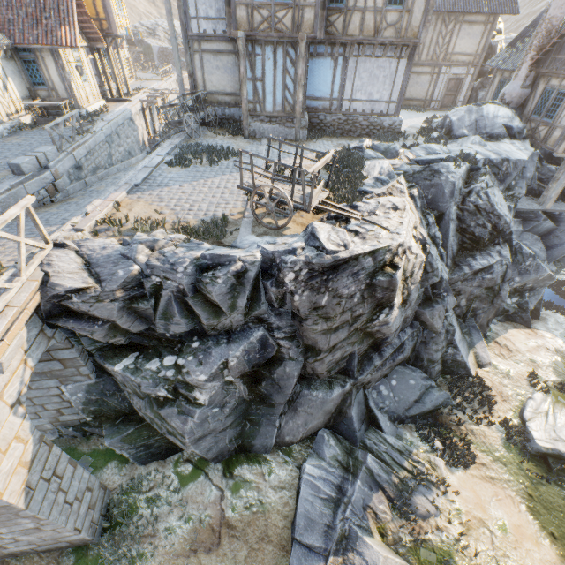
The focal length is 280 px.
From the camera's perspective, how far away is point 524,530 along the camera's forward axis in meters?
8.81

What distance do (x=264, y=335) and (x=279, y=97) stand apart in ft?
40.1

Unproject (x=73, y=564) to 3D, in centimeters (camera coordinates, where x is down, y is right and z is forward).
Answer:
(687, -508, 688)

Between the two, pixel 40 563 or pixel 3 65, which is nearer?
pixel 40 563

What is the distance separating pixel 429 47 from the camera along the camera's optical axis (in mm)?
20797

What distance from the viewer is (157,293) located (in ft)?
20.8

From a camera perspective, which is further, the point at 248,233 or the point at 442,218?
the point at 442,218

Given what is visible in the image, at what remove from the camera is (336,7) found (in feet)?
39.9

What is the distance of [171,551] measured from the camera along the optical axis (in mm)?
7160

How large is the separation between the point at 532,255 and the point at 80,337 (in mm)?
18922

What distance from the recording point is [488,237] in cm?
1281

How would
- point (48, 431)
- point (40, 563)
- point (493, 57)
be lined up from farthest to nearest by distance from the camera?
point (493, 57)
point (48, 431)
point (40, 563)

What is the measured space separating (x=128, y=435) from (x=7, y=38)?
66.8ft

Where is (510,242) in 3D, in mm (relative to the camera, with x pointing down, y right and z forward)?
(-1912, 10861, 13445)

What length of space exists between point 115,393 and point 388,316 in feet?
26.2

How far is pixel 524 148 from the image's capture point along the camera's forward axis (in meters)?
14.3

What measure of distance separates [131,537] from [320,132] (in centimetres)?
1777

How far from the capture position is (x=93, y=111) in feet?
59.3

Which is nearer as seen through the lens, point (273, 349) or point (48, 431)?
point (273, 349)

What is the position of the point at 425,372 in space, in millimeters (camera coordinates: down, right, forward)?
(3615, 5788, 11398)

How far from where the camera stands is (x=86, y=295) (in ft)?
18.5

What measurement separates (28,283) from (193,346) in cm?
347

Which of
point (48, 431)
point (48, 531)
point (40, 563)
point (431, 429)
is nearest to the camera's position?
point (48, 531)
